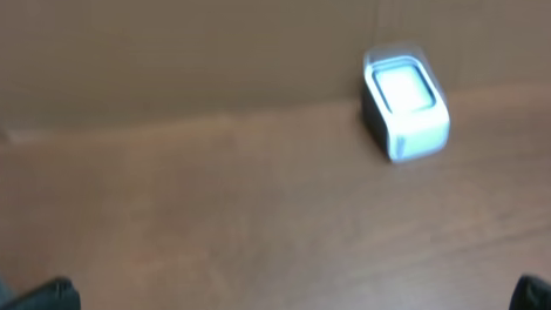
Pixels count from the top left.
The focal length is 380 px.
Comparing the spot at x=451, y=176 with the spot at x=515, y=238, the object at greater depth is the spot at x=451, y=176.
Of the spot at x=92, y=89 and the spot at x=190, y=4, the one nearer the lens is the spot at x=190, y=4.
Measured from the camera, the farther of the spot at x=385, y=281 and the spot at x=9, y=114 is the spot at x=9, y=114.
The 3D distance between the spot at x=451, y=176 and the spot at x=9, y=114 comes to 0.72 meters.
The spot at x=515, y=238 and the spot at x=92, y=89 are 0.64 meters apart.
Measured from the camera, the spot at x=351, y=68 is 0.60 meters away.
